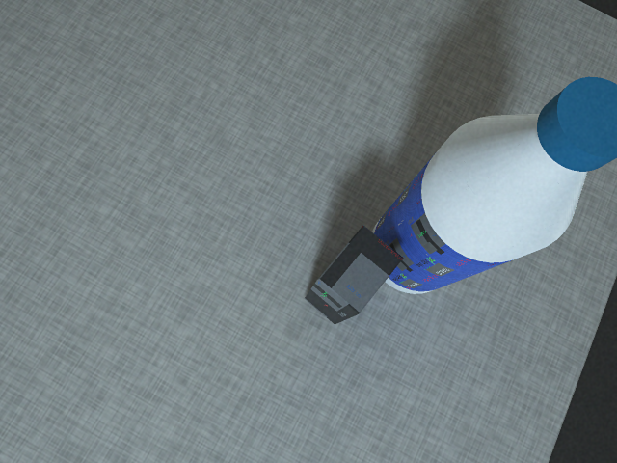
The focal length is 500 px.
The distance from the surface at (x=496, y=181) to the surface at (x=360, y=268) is 9 centimeters.
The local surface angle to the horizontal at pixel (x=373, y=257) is 0°.
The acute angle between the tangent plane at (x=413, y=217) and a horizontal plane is 90°.
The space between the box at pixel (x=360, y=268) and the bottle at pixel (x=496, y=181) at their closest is 1 centimeter.
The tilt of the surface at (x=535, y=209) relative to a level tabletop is 64°.
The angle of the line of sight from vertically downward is 15°.
